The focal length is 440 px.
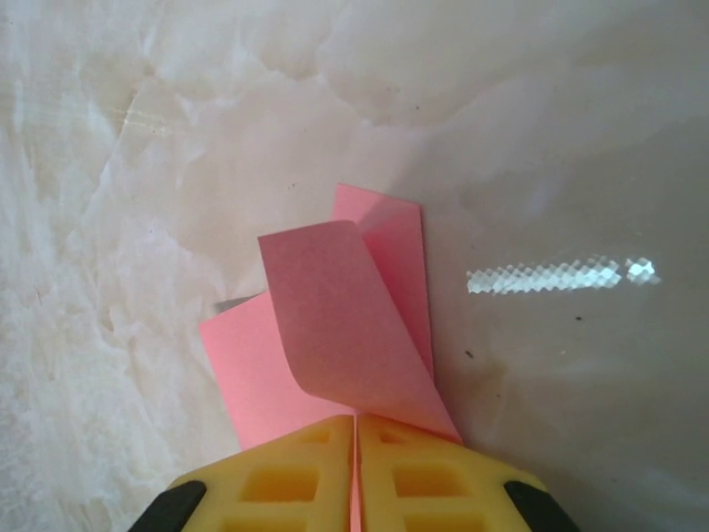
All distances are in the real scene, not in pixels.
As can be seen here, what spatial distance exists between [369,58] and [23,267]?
23.7cm

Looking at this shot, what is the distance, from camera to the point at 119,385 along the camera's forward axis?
172 millimetres

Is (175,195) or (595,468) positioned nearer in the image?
(595,468)

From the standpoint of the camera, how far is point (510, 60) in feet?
0.22

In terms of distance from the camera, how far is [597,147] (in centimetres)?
6.1

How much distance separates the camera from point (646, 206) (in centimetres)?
5.8

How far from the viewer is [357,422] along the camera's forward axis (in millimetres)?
85

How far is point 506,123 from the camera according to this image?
0.07 metres

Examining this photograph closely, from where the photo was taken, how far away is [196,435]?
138 mm

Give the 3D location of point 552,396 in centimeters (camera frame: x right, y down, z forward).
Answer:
(3.1, 2.0, 6.9)

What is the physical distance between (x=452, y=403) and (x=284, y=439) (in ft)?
0.10

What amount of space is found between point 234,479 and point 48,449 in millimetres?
244

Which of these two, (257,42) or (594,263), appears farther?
(257,42)

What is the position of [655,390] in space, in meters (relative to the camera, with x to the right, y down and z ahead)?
(0.042, 0.017, 0.060)

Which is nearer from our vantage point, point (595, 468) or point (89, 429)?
point (595, 468)

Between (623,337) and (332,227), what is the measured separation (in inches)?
1.91

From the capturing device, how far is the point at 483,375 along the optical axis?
0.08 metres

